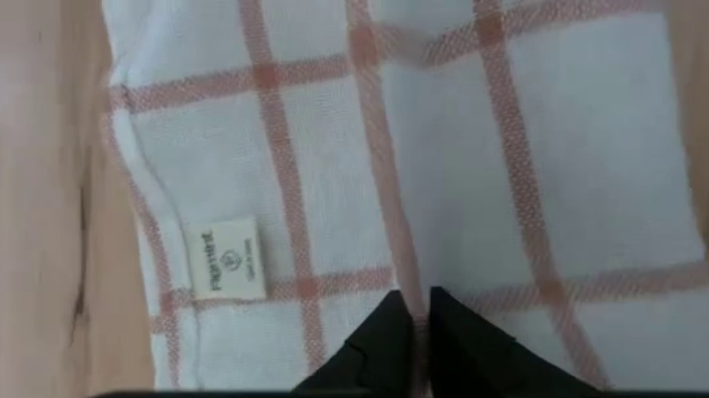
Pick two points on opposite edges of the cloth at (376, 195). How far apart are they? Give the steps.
Physical size ≈ 16.5 cm
Edges: (133, 195), (688, 195)
Size in the image = 688 - 133 = 555 px
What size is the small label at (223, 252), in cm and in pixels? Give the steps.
Physical size ≈ 2.3 cm
Edges: (220, 224), (230, 298)
Size in the image = √((230 - 220)² + (298 - 224)²) = 75 px
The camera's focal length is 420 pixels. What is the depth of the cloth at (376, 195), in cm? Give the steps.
Distance from the camera = focal length × physical size / size in the image = 420 × 16.5 / 555 = 12.5 cm
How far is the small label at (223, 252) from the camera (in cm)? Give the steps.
Distance from the camera = focal length × physical size / size in the image = 420 × 2.3 / 75 = 12.9 cm
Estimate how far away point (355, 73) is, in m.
0.121
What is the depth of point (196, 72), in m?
0.128
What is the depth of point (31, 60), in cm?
15.0
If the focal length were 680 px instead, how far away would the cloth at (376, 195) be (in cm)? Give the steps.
Distance from the camera = focal length × physical size / size in the image = 680 × 16.5 / 555 = 20.2 cm
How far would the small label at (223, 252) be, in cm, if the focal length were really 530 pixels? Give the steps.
Distance from the camera = focal length × physical size / size in the image = 530 × 2.3 / 75 = 16.3 cm
